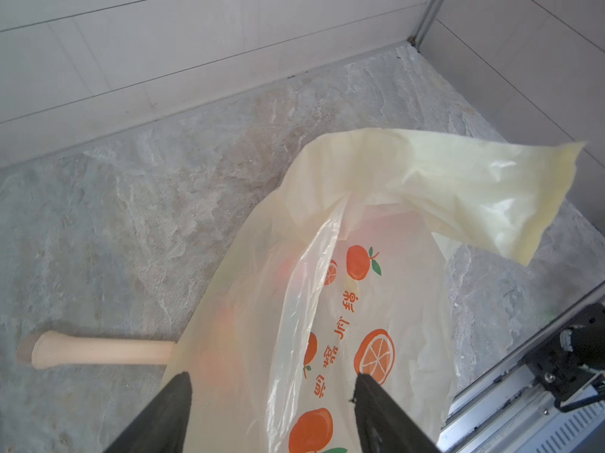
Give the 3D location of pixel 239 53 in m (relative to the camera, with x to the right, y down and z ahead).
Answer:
(-0.144, -0.362, 0.569)

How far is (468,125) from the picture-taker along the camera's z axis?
2.205 ft

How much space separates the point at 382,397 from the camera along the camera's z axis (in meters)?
0.080

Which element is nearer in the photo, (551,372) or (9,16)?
(9,16)

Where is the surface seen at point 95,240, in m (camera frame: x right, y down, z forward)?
(-0.359, 0.023, 0.400)

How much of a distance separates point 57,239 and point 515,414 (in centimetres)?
80.9

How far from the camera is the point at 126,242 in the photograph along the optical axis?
41.0 centimetres

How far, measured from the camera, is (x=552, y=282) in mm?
562

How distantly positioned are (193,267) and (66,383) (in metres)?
0.229

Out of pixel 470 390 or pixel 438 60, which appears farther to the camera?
pixel 438 60

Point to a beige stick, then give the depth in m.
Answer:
(99, 353), 0.336 m

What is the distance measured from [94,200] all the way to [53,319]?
196 millimetres

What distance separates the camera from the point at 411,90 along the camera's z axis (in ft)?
2.268

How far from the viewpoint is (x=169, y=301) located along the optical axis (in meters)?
0.390

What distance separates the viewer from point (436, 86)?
0.711 m

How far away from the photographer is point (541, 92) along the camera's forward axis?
68.8 cm

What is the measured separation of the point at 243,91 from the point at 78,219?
16.75 inches

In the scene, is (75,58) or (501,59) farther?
(501,59)
